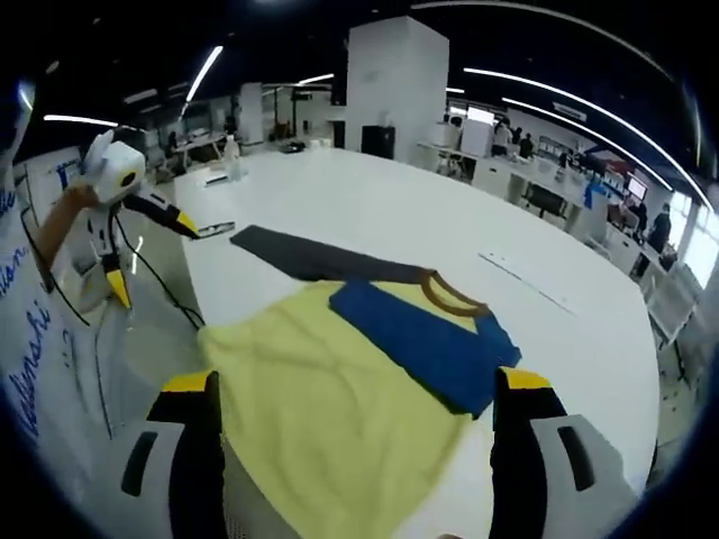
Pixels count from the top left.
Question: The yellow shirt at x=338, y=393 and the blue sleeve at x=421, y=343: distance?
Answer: Estimated: 138 millimetres.

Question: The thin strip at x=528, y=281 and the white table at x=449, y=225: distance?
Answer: Estimated: 281 millimetres.

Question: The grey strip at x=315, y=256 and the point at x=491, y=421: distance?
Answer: Estimated: 431 millimetres.

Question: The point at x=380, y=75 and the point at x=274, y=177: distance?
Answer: Estimated: 2516 millimetres.

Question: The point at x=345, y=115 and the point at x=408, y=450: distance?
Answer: Estimated: 3678 millimetres.

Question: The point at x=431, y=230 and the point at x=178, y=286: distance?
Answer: Estimated: 625 millimetres.

